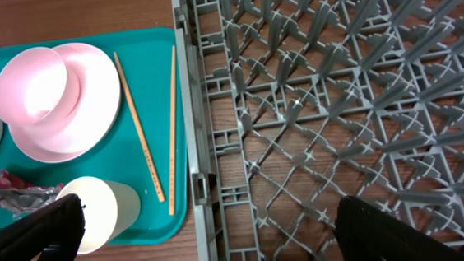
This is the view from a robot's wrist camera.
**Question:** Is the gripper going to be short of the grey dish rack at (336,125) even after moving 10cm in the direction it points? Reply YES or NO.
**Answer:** YES.

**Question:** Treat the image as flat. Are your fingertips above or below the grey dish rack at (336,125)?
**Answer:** Below.

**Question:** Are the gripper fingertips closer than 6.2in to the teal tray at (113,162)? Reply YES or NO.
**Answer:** NO.

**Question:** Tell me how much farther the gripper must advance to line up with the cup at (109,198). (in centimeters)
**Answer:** 14.2cm.

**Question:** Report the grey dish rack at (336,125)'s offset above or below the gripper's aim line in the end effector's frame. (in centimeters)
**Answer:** Down: 8.3cm.

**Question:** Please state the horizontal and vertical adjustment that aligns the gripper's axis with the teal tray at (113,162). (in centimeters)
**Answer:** Left: 13.6cm and down: 15.1cm.

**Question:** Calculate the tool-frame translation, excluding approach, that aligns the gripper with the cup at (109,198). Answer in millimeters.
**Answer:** Left: 104mm and down: 127mm.

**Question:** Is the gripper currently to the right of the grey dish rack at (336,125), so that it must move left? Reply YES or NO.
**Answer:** NO.

